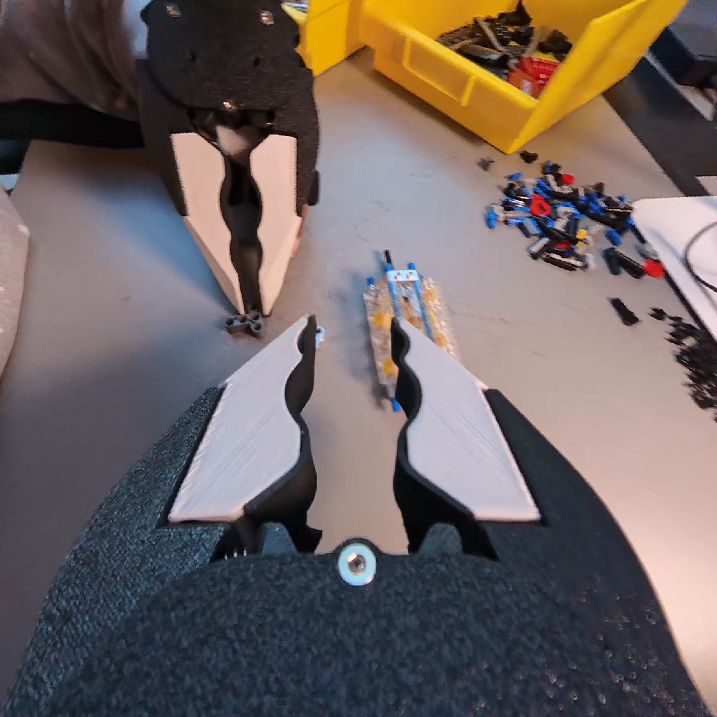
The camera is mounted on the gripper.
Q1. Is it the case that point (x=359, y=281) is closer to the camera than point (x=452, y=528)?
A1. nope

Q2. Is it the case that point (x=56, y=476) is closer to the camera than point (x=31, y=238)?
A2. yep

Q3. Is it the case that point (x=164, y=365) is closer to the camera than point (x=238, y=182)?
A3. yep

